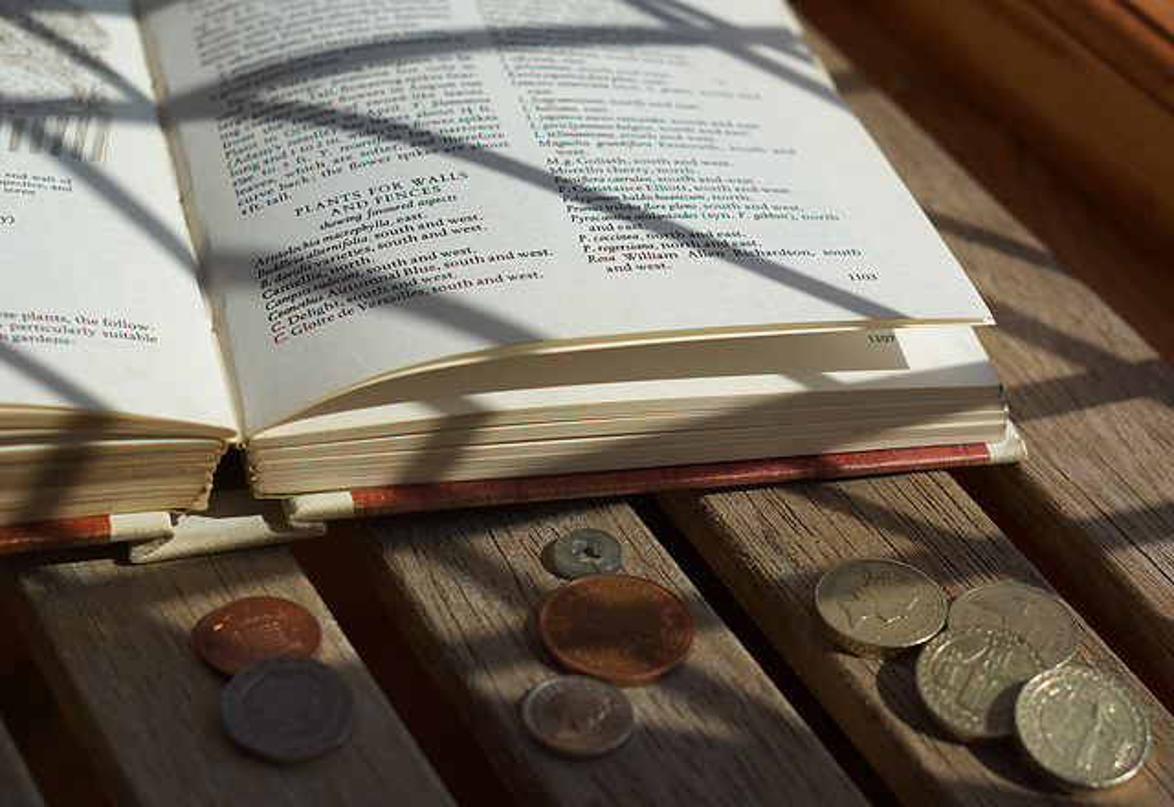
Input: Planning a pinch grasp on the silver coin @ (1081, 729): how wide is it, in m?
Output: 0.022 m
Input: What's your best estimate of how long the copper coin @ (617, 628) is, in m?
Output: 0.026 m
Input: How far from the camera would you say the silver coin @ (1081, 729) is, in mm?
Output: 324 mm
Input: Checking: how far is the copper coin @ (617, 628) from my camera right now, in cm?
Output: 33.8 cm
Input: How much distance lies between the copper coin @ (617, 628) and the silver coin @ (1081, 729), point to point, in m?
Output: 0.077 m
